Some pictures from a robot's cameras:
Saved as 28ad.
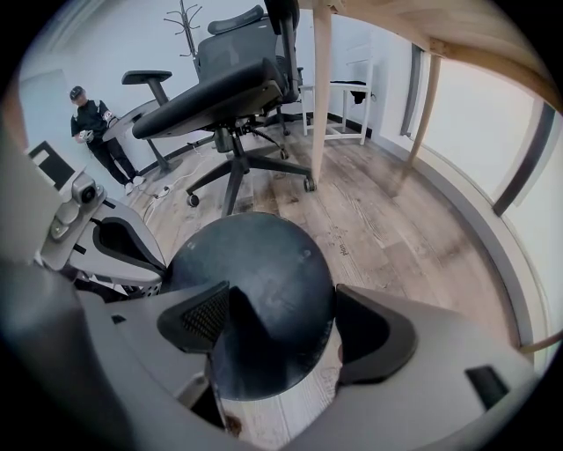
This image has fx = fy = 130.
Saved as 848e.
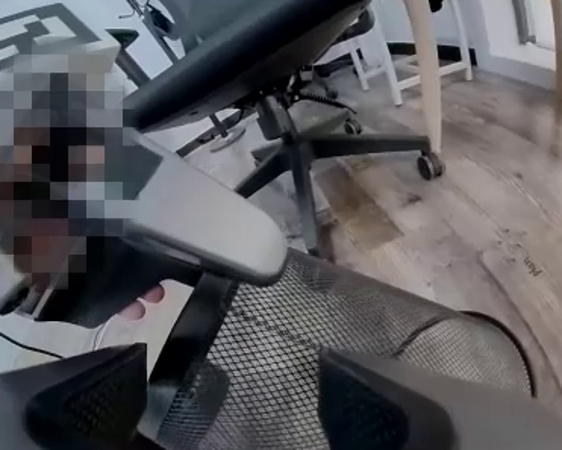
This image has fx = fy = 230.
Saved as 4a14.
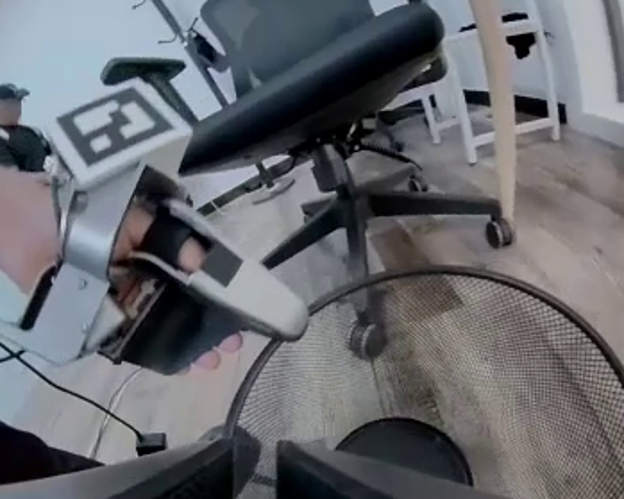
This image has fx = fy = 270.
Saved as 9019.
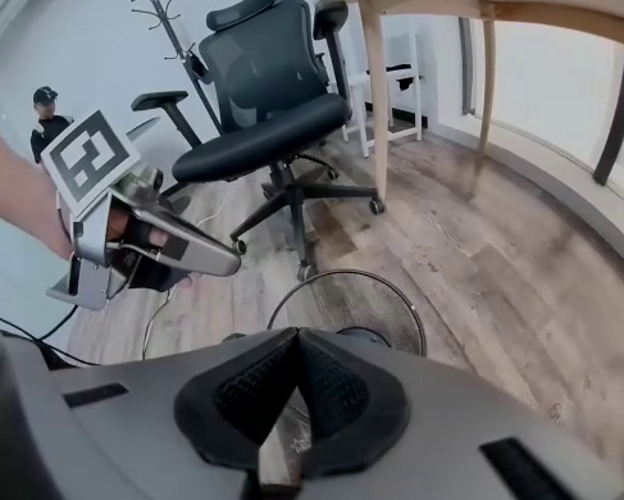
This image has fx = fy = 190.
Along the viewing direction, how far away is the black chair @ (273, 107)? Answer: Somewhere near 0.675 meters.
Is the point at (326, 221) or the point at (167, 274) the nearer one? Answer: The point at (167, 274) sits closer.
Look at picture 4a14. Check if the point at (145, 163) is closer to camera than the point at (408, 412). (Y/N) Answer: Y.
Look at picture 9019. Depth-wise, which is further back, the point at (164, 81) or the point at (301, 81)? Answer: The farther one is the point at (164, 81).
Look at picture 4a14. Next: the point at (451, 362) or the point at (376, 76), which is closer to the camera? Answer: the point at (376, 76)
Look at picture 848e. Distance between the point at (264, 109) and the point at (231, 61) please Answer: My estimate is 0.223 meters.
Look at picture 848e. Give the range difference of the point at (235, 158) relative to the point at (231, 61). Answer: The point at (235, 158) sits 0.958 meters further back.
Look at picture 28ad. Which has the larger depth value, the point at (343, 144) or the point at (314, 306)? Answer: the point at (343, 144)
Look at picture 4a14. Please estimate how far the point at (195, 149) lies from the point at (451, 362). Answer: About 0.537 meters apart.
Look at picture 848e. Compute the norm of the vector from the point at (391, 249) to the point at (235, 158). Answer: Approximately 0.982 meters.
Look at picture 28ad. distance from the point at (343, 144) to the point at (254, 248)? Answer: Somewhere around 1.098 meters.
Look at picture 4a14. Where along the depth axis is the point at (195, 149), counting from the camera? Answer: I'd estimate 0.406 meters.
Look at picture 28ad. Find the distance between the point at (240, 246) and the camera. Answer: It's roughly 0.116 meters from the lens.
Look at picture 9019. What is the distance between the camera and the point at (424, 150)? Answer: Maybe 0.951 meters.
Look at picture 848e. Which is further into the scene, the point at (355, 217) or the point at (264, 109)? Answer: The point at (355, 217), by depth.
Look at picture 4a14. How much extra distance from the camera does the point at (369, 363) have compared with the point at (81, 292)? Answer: by 0.372 meters
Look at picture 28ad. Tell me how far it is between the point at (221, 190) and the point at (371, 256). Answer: ~0.769 meters
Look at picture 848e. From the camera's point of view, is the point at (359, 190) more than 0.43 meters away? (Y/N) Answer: Y.
